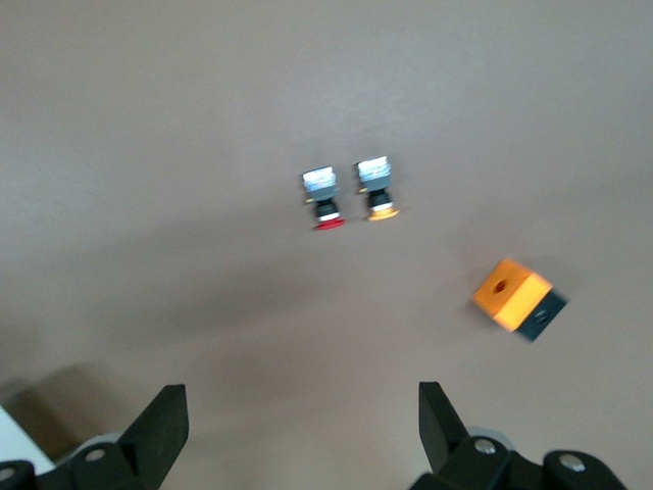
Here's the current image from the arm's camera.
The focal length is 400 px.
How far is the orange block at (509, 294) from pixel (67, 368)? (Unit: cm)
61.6
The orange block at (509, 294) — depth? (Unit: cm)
49.5
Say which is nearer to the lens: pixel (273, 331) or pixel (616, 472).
pixel (273, 331)
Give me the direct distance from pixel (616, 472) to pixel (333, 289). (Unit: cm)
57.5
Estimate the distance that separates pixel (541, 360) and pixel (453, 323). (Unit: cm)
15.6
